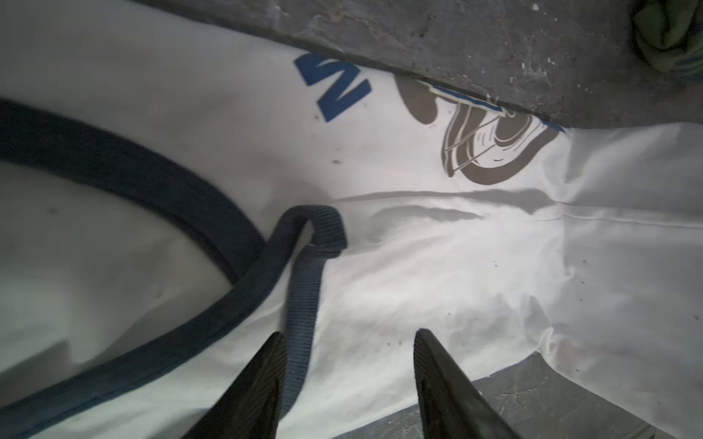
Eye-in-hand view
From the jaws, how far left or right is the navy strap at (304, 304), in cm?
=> left by 2.3 centimetres
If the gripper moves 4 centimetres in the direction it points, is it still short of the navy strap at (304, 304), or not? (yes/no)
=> no
